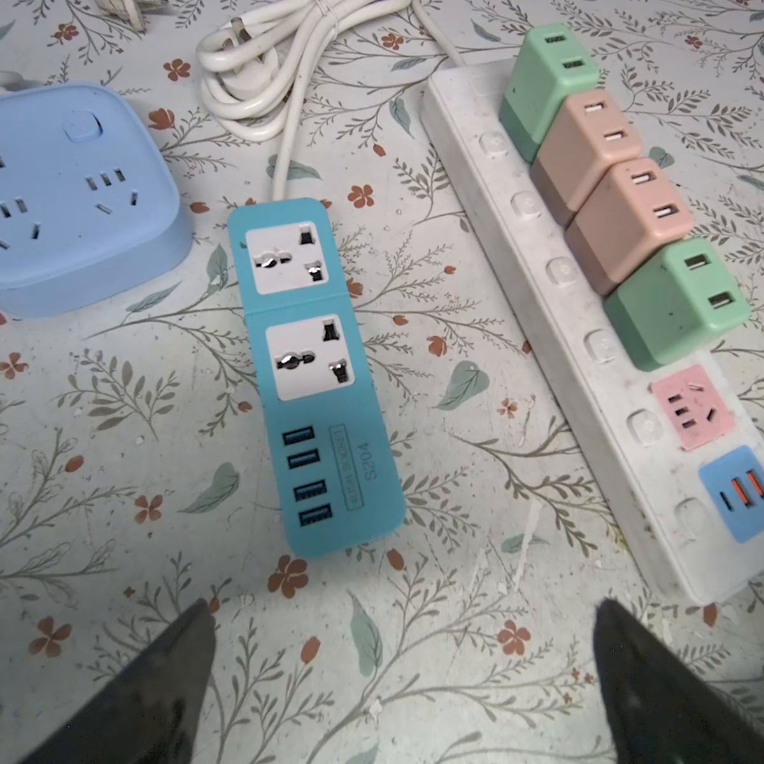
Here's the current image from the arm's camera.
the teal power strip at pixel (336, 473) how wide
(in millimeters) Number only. 48
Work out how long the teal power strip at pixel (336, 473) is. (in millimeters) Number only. 156
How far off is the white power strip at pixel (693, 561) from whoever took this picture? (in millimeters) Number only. 188
